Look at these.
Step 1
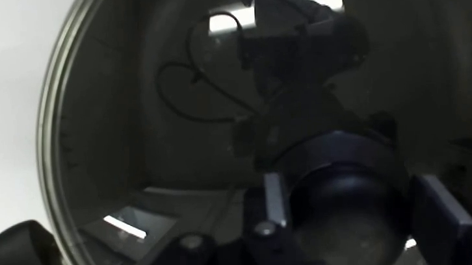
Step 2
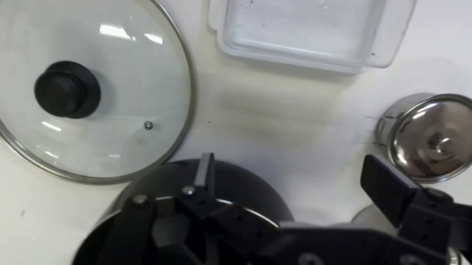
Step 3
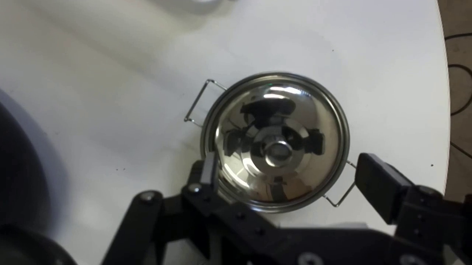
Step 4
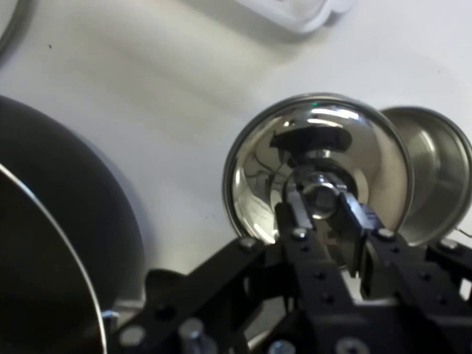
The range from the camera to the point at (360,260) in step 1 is 0.160 m.
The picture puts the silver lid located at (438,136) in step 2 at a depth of 0.278 m.
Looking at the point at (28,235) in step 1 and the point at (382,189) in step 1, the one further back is the point at (28,235) in step 1.
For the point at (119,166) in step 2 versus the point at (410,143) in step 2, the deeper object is the point at (119,166) in step 2.
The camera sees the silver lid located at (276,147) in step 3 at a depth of 0.177 m.
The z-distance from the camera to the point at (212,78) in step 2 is 0.306 m.
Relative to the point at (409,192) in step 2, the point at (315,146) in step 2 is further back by 0.206 m.
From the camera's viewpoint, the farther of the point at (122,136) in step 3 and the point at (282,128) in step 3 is the point at (122,136) in step 3.
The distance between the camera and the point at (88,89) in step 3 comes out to 0.210 m.
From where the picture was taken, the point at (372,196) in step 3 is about 0.145 m away.
